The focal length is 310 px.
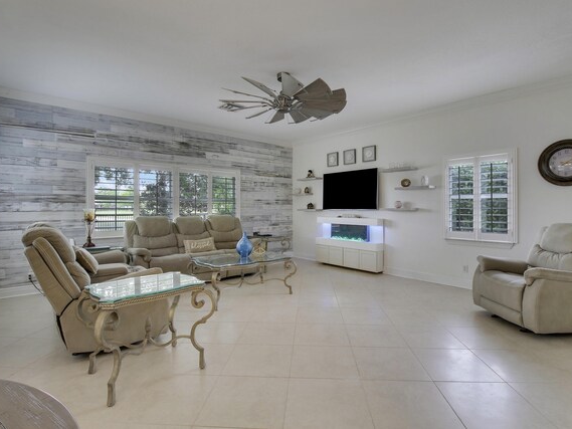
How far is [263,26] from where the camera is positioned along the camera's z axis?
9.20ft

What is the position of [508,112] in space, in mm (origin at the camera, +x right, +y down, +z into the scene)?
(3158, -1457, 4281)

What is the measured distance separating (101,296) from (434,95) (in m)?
4.77

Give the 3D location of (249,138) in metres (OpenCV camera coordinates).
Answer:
(-0.81, -1.73, 6.93)

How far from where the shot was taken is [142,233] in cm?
513

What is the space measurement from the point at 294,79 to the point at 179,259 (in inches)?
129

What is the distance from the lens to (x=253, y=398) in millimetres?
2024

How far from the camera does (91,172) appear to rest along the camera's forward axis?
5017 mm

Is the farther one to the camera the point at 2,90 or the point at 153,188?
the point at 153,188

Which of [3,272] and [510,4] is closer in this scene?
[510,4]

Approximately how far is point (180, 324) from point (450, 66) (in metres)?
4.23

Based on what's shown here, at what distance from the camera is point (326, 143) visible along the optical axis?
6.93m

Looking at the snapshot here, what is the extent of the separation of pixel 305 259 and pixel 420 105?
13.6 feet

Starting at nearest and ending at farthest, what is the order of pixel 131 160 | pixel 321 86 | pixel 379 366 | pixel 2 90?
pixel 379 366, pixel 321 86, pixel 2 90, pixel 131 160

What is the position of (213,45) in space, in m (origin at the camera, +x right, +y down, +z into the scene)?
(-0.74, -1.73, 3.14)

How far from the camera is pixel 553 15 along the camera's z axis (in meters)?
2.57

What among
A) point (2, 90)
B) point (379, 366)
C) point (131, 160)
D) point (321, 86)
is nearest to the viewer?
point (379, 366)

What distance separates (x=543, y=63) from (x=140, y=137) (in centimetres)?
592

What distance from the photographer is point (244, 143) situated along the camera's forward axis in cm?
689

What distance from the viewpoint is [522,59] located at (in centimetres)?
335

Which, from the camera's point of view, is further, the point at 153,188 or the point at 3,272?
the point at 153,188

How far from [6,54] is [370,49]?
13.0ft

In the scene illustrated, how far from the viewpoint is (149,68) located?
367 centimetres
